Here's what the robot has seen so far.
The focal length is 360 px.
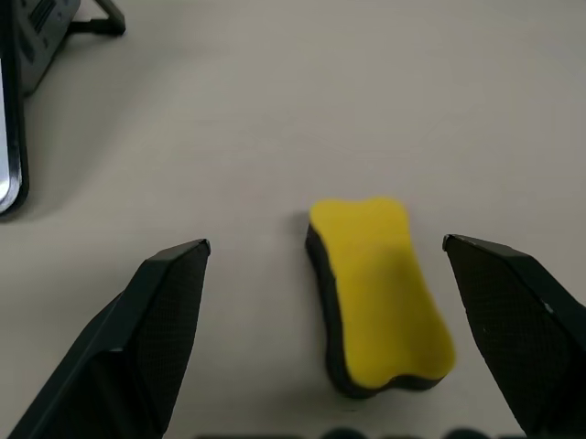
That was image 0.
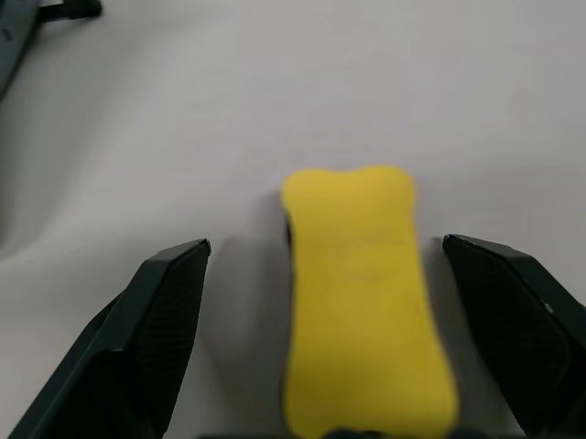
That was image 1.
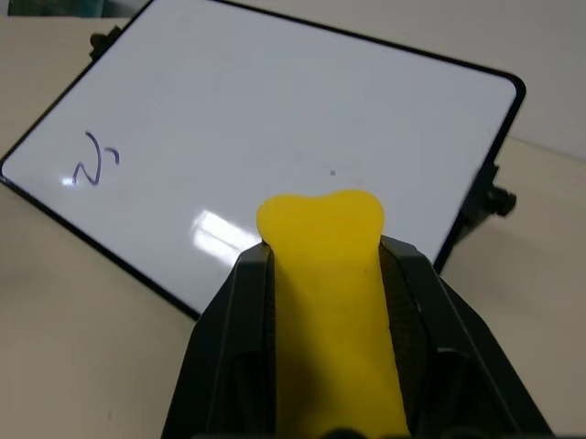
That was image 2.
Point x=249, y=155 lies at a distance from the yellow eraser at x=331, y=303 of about 140 mm.
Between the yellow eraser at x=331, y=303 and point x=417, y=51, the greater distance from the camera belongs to point x=417, y=51.
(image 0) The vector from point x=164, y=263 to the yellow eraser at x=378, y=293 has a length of 68 mm.
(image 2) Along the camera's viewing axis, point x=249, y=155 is 213 mm out.
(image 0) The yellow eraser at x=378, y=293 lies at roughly 114 mm from the camera.
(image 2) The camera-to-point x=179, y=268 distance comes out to 196 mm.
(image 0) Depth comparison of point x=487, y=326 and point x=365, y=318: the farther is point x=365, y=318.
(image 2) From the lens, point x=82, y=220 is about 216 mm away.
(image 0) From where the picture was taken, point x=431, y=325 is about 107 mm away.
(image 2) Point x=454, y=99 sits 201 mm from the camera.
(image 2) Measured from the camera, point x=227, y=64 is 240 mm away.
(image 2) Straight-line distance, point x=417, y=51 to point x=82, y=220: 228 mm.
